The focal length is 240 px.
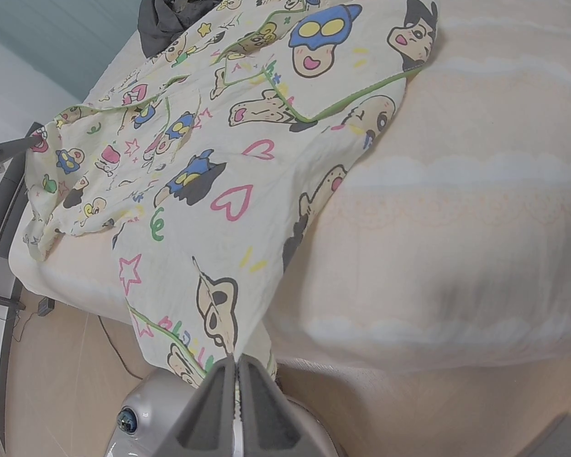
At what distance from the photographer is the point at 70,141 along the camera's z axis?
22.3cm

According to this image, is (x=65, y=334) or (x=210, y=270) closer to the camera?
(x=210, y=270)

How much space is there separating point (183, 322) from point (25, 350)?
2119 mm

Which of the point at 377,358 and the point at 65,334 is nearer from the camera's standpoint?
the point at 377,358

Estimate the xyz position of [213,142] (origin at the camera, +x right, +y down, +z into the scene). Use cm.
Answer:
(-4.6, -5.8, 14.9)

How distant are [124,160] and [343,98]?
0.762ft

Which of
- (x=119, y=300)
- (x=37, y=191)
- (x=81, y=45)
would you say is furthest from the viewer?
(x=81, y=45)

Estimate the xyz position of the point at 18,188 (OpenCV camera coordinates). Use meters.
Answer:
(-2.086, -0.354, 1.114)

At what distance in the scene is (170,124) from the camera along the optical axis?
0.203m

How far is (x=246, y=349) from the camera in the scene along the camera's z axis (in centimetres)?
8.5

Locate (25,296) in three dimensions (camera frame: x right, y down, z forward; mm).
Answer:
(-2164, 586, 1187)

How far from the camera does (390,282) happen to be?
104 millimetres

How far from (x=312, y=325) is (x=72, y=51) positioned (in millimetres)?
2536

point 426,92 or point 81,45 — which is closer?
point 426,92

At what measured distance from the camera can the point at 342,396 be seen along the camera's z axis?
433 millimetres

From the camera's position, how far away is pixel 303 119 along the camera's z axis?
0.458ft

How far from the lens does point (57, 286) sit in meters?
0.239

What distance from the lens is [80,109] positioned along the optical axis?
0.747 feet

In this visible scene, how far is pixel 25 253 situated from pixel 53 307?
43.09 inches

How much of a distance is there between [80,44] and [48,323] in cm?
215.0

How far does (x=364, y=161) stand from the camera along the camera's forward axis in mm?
120

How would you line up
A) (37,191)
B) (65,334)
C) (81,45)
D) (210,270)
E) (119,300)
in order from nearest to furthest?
(210,270), (119,300), (37,191), (65,334), (81,45)

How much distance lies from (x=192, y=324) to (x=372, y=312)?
0.088 meters
